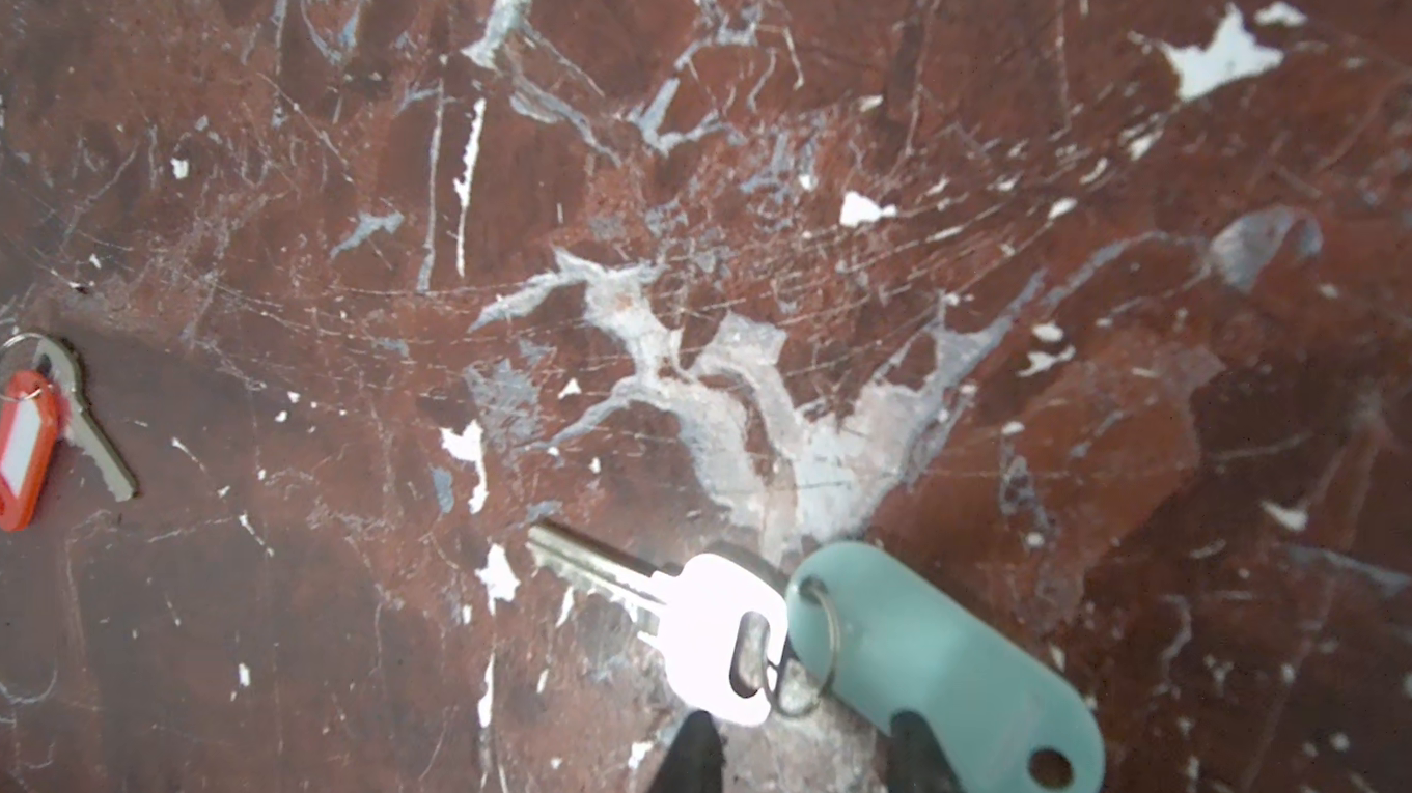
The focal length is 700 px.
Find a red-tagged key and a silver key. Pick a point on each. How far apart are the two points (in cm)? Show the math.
Red-tagged key: at (28, 422), depth ≈ 19.1 cm
Silver key: at (63, 366), depth ≈ 18.6 cm
Offset across the image ≈ 2.0 cm
Depth offset = 19.1 - 18.6 = 0.5 cm
Distance = √(offset across the image² + depth offset²) = √(2.0² + 0.5²) = 2.1 cm
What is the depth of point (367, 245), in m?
0.146
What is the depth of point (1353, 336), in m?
0.085
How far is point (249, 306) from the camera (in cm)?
16.1
